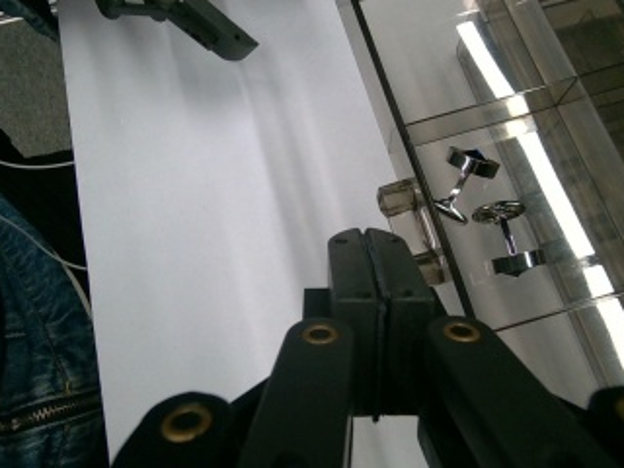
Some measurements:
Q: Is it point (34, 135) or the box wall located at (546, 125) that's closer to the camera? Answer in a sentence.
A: Between the box wall located at (546, 125) and point (34, 135), the nearer to the camera turns out to be the box wall located at (546, 125).
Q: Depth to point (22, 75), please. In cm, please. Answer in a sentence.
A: The depth of point (22, 75) is 111.7 centimeters.
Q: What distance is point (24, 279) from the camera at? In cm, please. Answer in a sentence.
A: Looking through the camera, point (24, 279) is about 28.7 centimeters away.
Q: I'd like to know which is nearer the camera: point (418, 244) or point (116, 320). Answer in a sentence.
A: Of point (418, 244) and point (116, 320), the shallower in depth is point (418, 244).
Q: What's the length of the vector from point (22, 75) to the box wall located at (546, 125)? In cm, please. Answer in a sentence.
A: The distance separating point (22, 75) and the box wall located at (546, 125) is roughly 131.9 centimeters.
